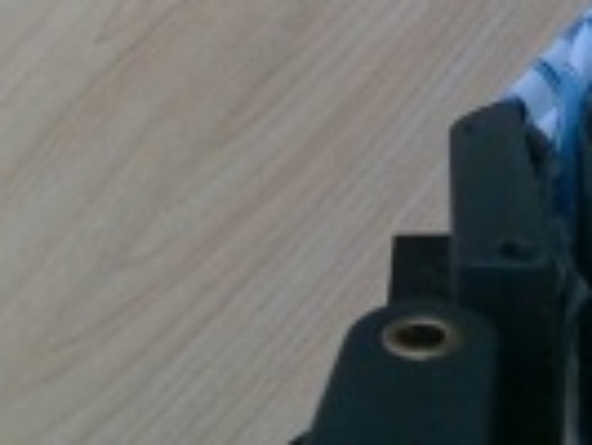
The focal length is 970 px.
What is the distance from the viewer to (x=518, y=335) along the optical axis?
0.08 metres

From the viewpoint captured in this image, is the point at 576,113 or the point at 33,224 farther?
the point at 33,224

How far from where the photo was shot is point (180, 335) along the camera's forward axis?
215 mm

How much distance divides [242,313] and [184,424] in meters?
0.03

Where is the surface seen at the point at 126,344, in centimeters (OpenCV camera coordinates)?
(-3.5, 2.6, 21.8)

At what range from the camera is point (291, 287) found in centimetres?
21.0

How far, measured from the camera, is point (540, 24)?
213mm

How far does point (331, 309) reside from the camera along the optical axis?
8.09 inches

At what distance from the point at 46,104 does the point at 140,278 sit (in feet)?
0.18

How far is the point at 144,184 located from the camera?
0.23 meters

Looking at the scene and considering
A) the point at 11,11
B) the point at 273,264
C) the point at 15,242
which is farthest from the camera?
the point at 11,11

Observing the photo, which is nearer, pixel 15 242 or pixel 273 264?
pixel 273 264

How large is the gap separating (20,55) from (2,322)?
71mm

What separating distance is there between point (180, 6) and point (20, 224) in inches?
2.57

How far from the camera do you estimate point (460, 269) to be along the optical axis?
7.6 cm

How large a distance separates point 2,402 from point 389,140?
0.329 ft

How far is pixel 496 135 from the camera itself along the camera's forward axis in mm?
92

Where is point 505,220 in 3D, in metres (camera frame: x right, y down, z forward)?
(0.018, 0.000, 0.080)

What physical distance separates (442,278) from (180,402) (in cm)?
13.2

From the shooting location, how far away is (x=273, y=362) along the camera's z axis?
206mm

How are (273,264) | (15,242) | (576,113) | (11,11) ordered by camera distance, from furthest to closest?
(11,11)
(15,242)
(273,264)
(576,113)

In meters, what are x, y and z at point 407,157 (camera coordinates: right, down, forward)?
(0.025, -0.014, 0.212)
